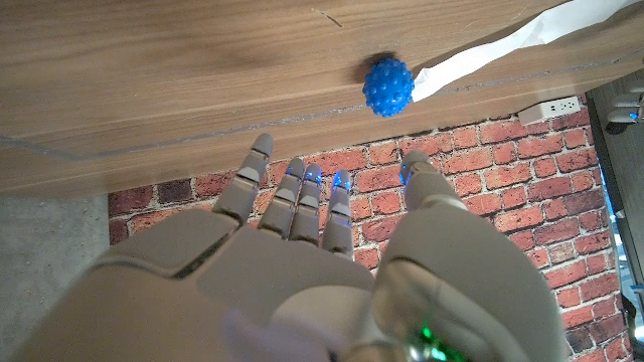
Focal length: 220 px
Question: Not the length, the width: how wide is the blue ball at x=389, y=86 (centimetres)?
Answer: It's about 5.6 centimetres across.

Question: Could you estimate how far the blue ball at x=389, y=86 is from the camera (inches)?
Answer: The depth is 9.9 inches.

